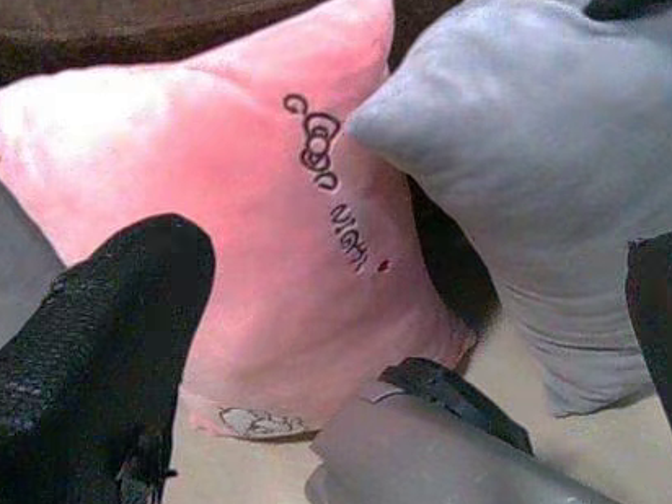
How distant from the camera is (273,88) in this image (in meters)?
0.369

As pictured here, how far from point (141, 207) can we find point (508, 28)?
0.231m

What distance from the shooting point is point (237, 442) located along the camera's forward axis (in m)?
0.658

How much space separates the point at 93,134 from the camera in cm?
39.4

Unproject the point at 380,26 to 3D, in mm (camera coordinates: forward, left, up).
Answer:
(367, -25, 127)

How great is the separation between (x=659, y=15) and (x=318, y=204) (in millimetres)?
208

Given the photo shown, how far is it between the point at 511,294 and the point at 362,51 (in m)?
0.225

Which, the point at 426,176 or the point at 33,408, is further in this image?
the point at 426,176

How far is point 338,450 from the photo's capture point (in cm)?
29.3

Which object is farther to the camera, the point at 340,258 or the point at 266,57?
the point at 340,258

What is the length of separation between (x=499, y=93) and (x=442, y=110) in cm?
2.9

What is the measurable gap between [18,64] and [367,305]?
1.011 feet

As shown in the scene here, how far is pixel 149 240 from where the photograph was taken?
8.7 cm

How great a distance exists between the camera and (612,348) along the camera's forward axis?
0.507 m

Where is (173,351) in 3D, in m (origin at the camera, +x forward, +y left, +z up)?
(0.088, 0.021, -0.013)

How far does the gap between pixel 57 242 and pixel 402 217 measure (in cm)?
22.7

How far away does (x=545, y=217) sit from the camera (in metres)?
0.381

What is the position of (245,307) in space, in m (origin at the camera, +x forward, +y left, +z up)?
(0.441, 0.058, -0.036)

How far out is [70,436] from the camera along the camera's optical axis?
0.211 feet

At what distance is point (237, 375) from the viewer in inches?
19.65

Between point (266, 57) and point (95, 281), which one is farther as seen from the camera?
point (266, 57)

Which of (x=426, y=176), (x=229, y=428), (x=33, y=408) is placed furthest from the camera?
(x=229, y=428)

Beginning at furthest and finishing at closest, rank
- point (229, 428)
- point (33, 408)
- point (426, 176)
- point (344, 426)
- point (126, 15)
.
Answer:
point (229, 428) → point (126, 15) → point (426, 176) → point (344, 426) → point (33, 408)
